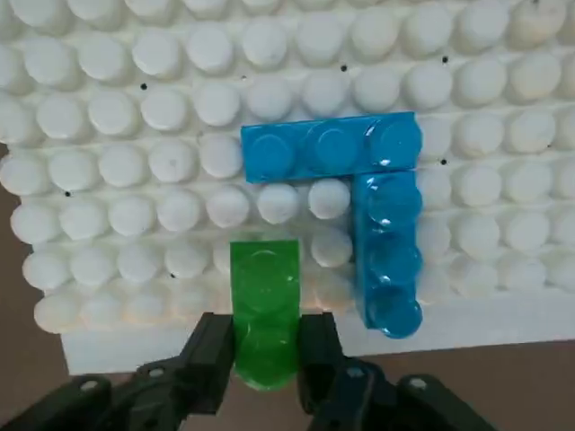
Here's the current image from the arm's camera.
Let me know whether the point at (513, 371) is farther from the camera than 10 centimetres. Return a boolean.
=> True
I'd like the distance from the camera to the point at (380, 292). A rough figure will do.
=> 20 centimetres.
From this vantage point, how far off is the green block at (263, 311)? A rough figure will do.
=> 13 centimetres.
